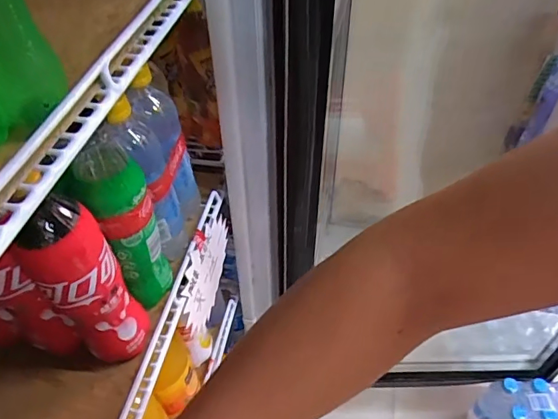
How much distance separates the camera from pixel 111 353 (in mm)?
453

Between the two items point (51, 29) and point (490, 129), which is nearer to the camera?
point (51, 29)

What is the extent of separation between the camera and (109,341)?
1.440ft

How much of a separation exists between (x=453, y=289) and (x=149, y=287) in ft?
1.095

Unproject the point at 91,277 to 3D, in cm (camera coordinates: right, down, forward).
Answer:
(-14.8, 5.3, 37.6)

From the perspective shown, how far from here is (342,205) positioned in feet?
5.285

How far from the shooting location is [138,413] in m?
0.449

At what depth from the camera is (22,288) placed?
0.397m

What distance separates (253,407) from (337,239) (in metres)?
1.399

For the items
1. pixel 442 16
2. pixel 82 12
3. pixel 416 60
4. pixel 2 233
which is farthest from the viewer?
pixel 416 60

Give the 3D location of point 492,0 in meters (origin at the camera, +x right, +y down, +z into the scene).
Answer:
(0.488, -0.478, 1.078)

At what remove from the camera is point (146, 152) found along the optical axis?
0.465m

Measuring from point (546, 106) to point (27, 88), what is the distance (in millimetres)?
1077

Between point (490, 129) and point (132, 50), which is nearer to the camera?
point (132, 50)

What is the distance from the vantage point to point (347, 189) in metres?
1.569

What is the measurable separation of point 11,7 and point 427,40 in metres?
1.083

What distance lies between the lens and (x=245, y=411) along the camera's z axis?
285 millimetres

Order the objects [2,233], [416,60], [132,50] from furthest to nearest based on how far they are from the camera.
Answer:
1. [416,60]
2. [132,50]
3. [2,233]

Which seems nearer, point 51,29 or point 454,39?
point 51,29

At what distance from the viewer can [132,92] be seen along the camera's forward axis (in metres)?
0.474

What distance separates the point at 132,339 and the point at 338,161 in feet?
3.685

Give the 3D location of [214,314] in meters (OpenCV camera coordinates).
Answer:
(-0.105, 0.171, 0.775)

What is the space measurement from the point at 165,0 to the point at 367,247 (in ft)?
0.929
